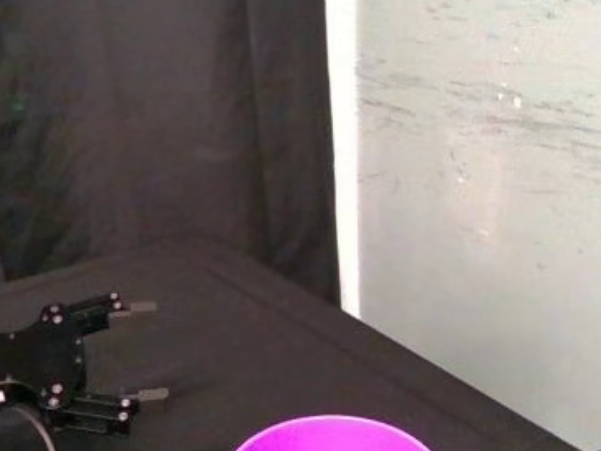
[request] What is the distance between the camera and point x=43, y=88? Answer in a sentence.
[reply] The camera is 0.797 m from point x=43, y=88.
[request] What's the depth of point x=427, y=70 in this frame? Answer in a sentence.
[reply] That's 0.902 m.
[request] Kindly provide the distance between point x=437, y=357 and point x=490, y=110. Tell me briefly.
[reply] Straight line: 0.400 m.
